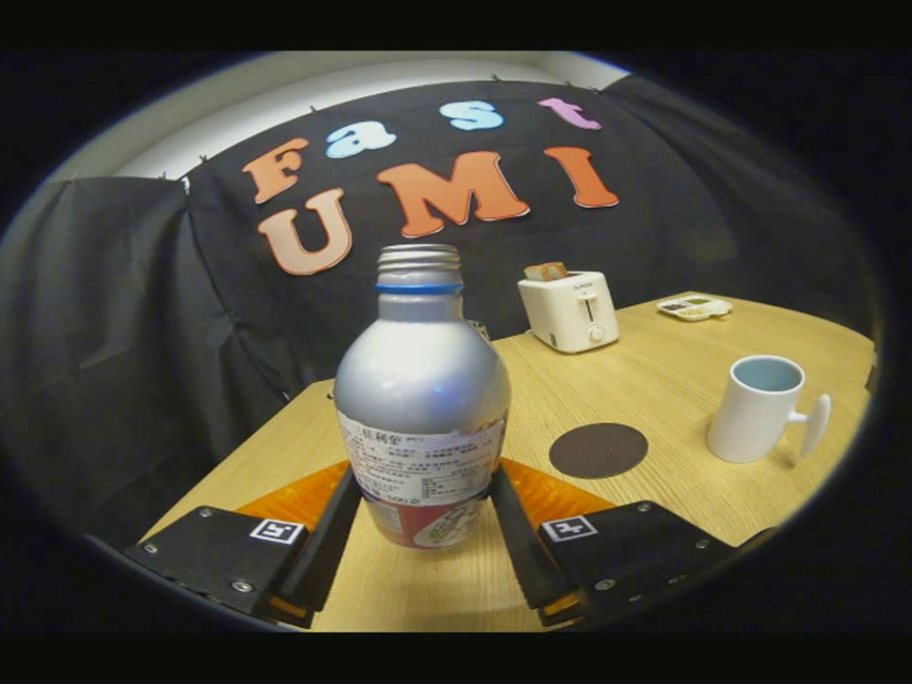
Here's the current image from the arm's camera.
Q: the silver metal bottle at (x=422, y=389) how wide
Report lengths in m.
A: 0.061
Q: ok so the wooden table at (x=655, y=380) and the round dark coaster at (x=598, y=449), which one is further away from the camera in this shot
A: wooden table
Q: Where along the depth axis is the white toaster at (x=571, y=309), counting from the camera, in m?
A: 0.446
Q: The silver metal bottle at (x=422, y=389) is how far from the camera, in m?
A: 0.091
